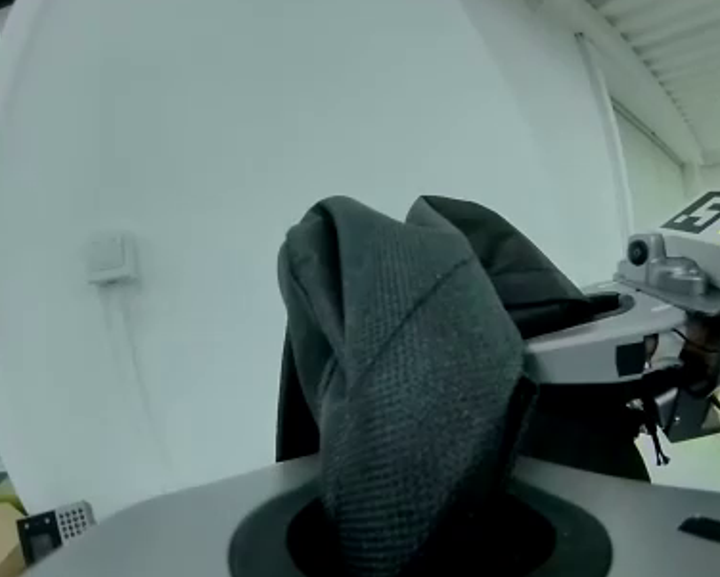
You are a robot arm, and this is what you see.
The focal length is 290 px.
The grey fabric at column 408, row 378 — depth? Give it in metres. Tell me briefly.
In camera coordinates, the grey fabric at column 408, row 378 has a depth of 0.07m.
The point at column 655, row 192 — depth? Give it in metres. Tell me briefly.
In camera coordinates, the point at column 655, row 192 has a depth of 1.70m.
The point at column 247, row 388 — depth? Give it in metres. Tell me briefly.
In camera coordinates, the point at column 247, row 388 has a depth of 0.54m.
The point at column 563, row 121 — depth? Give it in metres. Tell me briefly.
In camera coordinates, the point at column 563, row 121 has a depth of 0.93m.
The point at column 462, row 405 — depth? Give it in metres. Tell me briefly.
In camera coordinates, the point at column 462, row 405 has a depth of 0.07m.
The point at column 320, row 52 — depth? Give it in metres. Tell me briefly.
In camera coordinates, the point at column 320, row 52 has a depth of 0.60m.
